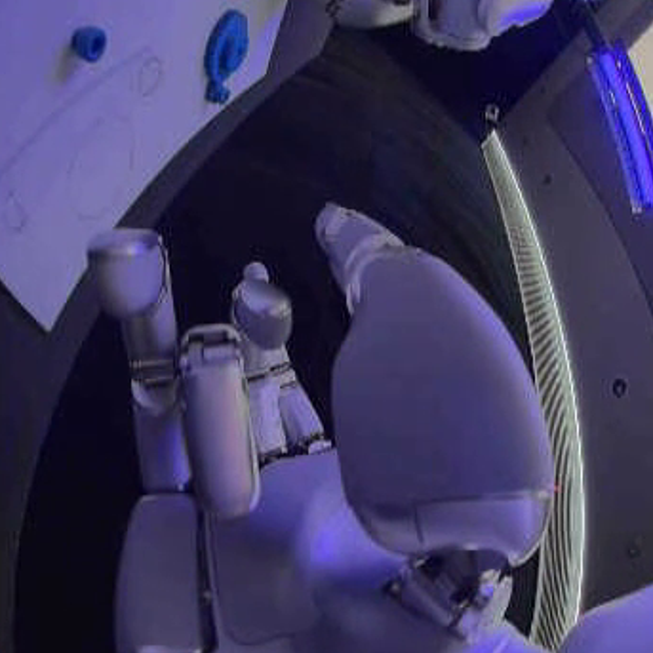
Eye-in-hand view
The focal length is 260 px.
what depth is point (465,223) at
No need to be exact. Its depth is about 139cm.
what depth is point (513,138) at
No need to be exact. Its depth is about 198cm.
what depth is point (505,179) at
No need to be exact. Its depth is about 197cm.
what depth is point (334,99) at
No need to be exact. Its depth is about 111cm.
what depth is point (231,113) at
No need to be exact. Its depth is about 32cm.
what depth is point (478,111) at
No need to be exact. Its depth is about 226cm.
